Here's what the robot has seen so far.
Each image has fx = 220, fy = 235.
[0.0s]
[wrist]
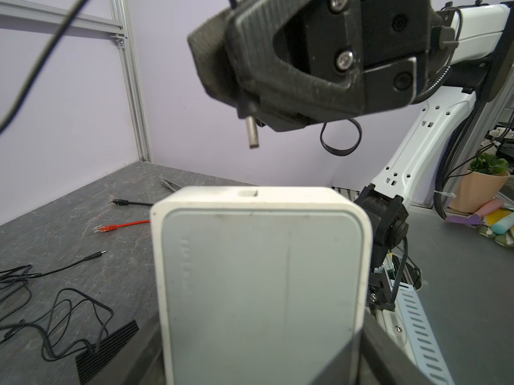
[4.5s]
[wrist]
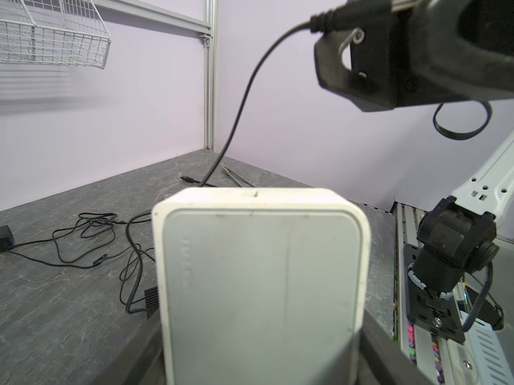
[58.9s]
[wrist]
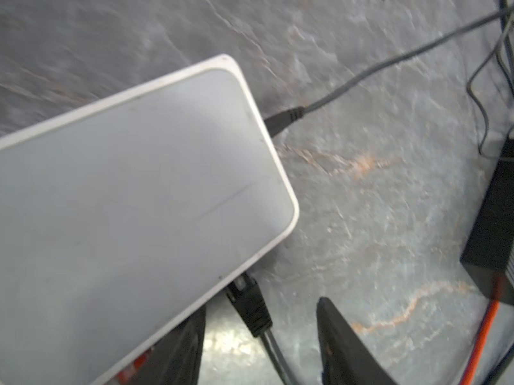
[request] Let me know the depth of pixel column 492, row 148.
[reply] 8.5 in
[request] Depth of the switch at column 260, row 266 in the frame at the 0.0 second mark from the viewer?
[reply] 2.7 in
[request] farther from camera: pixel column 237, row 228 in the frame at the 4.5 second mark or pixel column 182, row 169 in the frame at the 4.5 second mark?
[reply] pixel column 182, row 169 in the frame at the 4.5 second mark
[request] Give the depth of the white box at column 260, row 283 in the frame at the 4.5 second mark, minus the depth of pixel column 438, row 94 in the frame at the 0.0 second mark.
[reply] -11.6 in
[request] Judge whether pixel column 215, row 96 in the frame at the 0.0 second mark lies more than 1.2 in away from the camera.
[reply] yep
